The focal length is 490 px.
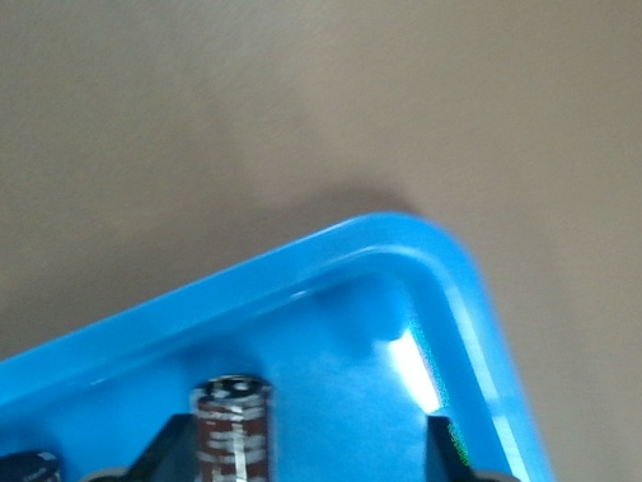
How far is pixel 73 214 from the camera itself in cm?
19.1

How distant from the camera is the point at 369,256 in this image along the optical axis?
16.6 centimetres

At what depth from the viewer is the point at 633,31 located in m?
0.193

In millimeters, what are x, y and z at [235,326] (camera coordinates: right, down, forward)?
(-33, 34, 193)

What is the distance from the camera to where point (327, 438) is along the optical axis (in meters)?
0.200

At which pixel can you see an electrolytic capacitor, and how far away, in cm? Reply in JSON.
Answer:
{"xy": [234, 448], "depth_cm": 16.8}

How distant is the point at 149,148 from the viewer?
190 mm

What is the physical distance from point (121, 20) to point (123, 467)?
0.566 feet

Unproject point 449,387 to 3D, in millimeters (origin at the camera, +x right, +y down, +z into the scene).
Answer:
(52, 59, 195)

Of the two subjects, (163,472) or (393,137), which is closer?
(163,472)

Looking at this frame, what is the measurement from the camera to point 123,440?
7.73 inches

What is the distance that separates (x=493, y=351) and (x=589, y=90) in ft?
0.366

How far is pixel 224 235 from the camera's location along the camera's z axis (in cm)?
19.3

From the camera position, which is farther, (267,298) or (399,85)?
(399,85)

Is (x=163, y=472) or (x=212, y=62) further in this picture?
(x=212, y=62)

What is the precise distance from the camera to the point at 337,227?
161 millimetres

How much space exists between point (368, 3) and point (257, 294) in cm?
11.7

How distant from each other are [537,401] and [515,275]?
56 millimetres
